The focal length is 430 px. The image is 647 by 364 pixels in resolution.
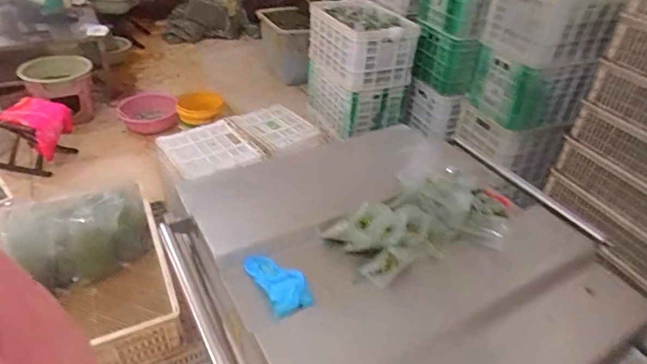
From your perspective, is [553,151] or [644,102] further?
[553,151]

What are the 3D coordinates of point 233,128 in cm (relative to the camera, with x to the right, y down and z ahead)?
(-41.8, -24.8, 203.0)

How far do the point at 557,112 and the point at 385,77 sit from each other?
2.884 ft

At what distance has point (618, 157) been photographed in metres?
1.74

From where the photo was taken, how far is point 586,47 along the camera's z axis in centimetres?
183.9

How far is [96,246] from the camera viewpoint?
153.1 cm

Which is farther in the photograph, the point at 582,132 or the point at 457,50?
the point at 457,50

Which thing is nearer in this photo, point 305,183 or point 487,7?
point 305,183

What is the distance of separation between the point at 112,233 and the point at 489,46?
1884mm

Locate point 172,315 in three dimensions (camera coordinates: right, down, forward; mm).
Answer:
(-414, 366, 1194)

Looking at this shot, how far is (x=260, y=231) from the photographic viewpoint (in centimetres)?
112.6

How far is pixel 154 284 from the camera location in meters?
1.50

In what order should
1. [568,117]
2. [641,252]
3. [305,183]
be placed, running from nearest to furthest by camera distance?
1. [305,183]
2. [641,252]
3. [568,117]

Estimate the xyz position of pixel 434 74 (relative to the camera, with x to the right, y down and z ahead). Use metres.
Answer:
(0.613, -0.595, 2.406)

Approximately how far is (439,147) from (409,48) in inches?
54.04

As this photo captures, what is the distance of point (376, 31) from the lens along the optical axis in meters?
2.17

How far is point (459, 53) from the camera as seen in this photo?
2.32 metres

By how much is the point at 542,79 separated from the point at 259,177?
56.76 inches

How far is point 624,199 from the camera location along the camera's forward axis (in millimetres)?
1765

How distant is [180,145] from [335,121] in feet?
3.44

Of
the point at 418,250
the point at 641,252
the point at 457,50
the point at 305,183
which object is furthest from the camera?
the point at 457,50

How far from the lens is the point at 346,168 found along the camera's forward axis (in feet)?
3.92

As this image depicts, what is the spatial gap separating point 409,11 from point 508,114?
79.5cm
